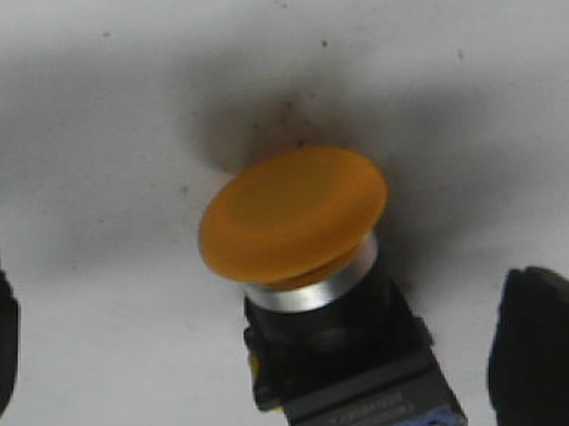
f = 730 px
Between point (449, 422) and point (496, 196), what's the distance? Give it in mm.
About 51 mm.
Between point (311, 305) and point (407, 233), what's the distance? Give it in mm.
About 42 mm.
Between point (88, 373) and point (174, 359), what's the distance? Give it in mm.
About 20 mm.
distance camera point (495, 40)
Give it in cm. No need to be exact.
About 15 cm.
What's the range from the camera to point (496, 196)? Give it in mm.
About 170 mm.
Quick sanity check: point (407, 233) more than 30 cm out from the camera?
No.
